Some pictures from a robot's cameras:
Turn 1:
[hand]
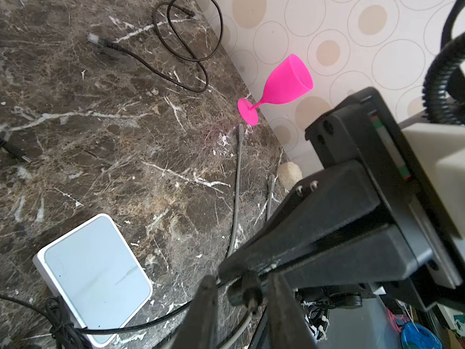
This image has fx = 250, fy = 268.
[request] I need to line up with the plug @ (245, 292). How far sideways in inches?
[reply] right by 0.1
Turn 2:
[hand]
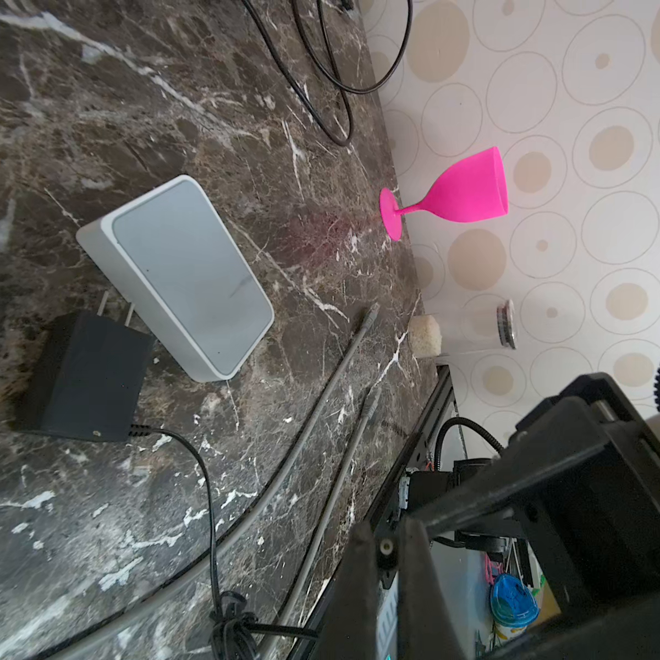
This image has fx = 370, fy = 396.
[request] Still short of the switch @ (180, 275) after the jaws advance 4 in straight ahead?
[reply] Yes
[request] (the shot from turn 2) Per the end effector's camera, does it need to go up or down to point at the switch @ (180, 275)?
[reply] up
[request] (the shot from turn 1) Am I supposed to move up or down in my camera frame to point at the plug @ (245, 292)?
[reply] down
